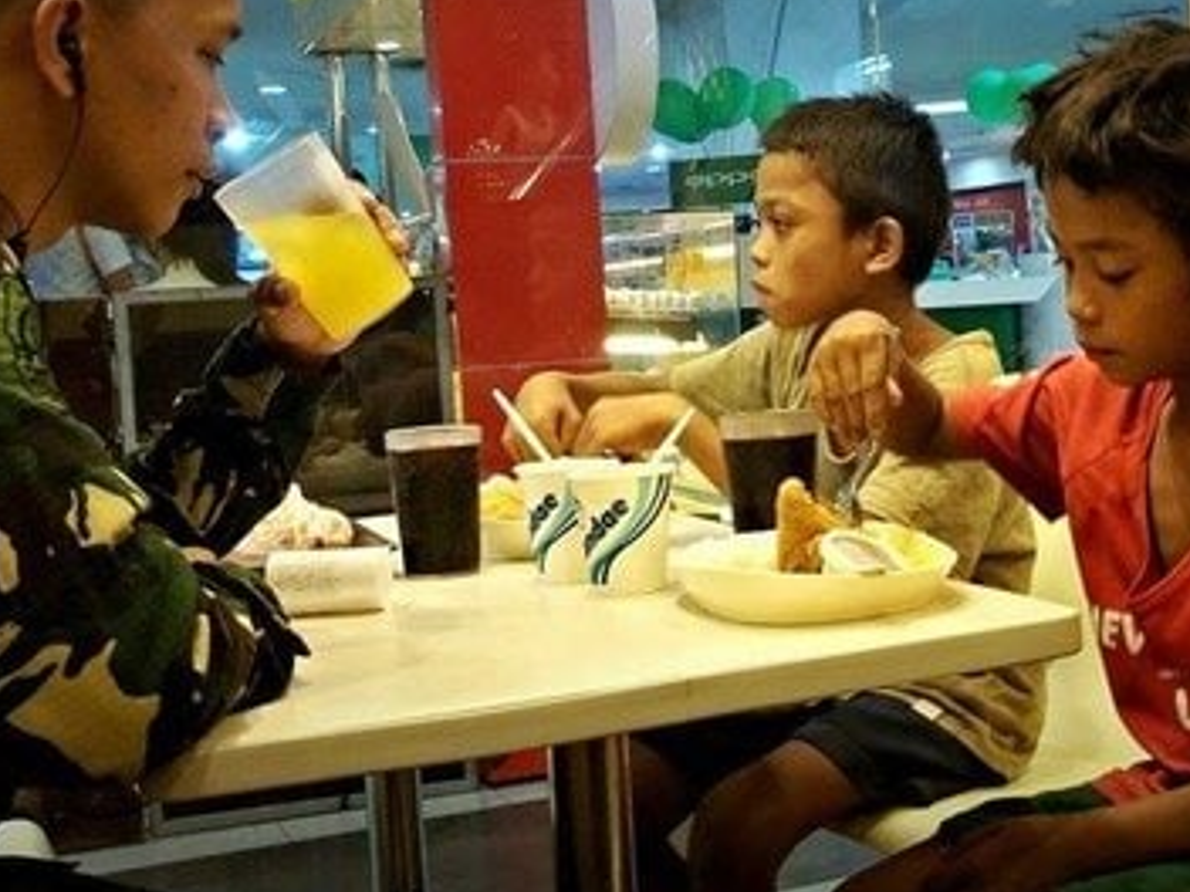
What is the depth value of the white bowl located at (809,596)? Give it in metres. 1.28 metres.
From where this photo was taken, how far away is the dark cup located at (434,498)? Give it in metres. 1.60 metres.
How far off is the white bowl located at (809,596) from the point at (79,684)? Give it in metres. 0.49 metres.
Estimate how far from the lens the point at (79,684) is. Give it in metres. 1.04 metres.
Distance to the point at (677,761) exceeds distance to the boy in red shirt located at (1188,630) by how much? Give it in metres. 0.58 metres.
Range to the point at (1,660)? Give it in metres. 1.03 metres.
i need the depth for the point at (170,768)
Give it in metres. 1.07 metres.
